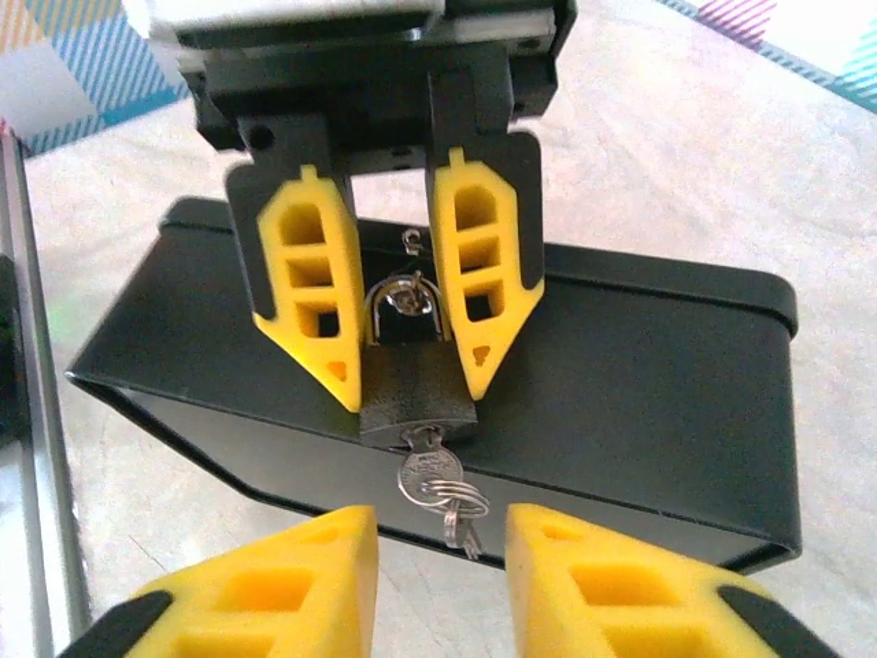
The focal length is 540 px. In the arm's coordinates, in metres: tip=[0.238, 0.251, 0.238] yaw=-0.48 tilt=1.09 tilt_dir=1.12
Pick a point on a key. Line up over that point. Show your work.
Key: pixel (433, 472)
Where the gripper would land: (467, 655)
Offset right in the image ≈ -0.004 m
Offset up in the image ≈ 0.027 m
Image right, in the arm's axes = (cos(yaw), sin(yaw)) = (cos(-0.48), sin(-0.48)) = (0.887, -0.462)
Image up, in the arm's axes = (-sin(yaw), cos(yaw)) = (0.462, 0.887)
Move = offset right × image right + offset up × image up = -0.004 × (0.887, -0.462) + 0.027 × (0.462, 0.887) = (0.009, 0.026) m
Target = tip + move = (0.238, 0.251) + (0.009, 0.026) = (0.247, 0.277) m
Distance to move = √(0.009² + 0.026²) = 0.028 m
Already lined up (within 0.02 m)? 0.028 ≥ 0.02, so no
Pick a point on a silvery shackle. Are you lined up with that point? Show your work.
Silvery shackle: pixel (372, 305)
Where the gripper would land: (467, 655)
Offset right in the image ≈ -0.023 m
Offset up in the image ≈ 0.078 m
Image right, in the arm's axes = (cos(yaw), sin(yaw)) = (cos(-0.48), sin(-0.48)) = (0.887, -0.462)
Image up, in the arm's axes = (-sin(yaw), cos(yaw)) = (0.462, 0.887)
Move = offset right × image right + offset up × image up = -0.023 × (0.887, -0.462) + 0.078 × (0.462, 0.887) = (0.016, 0.080) m
Target = tip + move = (0.238, 0.251) + (0.016, 0.080) = (0.254, 0.331) m
Distance to move = √(0.016² + 0.080²) = 0.082 m
Lined up (within 0.02 m)? 0.082 ≥ 0.02, so no
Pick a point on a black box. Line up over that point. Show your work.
Black box: pixel (659, 370)
Where the gripper would land: (467, 655)
Offset right in the image ≈ 0.063 m
Offset up in the image ≈ 0.057 m
Image right, in the arm's axes = (cos(yaw), sin(yaw)) = (cos(-0.48), sin(-0.48)) = (0.887, -0.462)
Image up, in the arm's axes = (-sin(yaw), cos(yaw)) = (0.462, 0.887)
Move = offset right × image right + offset up × image up = 0.063 × (0.887, -0.462) + 0.057 × (0.462, 0.887) = (0.082, 0.021) m
Target = tip + move = (0.238, 0.251) + (0.082, 0.021) = (0.320, 0.272) m
Distance to move = √(0.082² + 0.021²) = 0.085 m
Already lined up (within 0.02 m)? 0.085 ≥ 0.02, so no
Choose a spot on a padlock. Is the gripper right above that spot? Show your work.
Padlock: pixel (418, 392)
Where the gripper would land: (467, 655)
Offset right in the image ≈ -0.008 m
Offset up in the image ≈ 0.045 m
Image right, in the arm's axes = (cos(yaw), sin(yaw)) = (cos(-0.48), sin(-0.48)) = (0.887, -0.462)
Image up, in the arm's axes = (-sin(yaw), cos(yaw)) = (0.462, 0.887)
Move = offset right × image right + offset up × image up = -0.008 × (0.887, -0.462) + 0.045 × (0.462, 0.887) = (0.014, 0.044) m
Target = tip + move = (0.238, 0.251) + (0.014, 0.044) = (0.252, 0.295) m
Distance to move = √(0.014² + 0.044²) = 0.046 m
Lined up (within 0.02 m)? 0.046 ≥ 0.02, so no
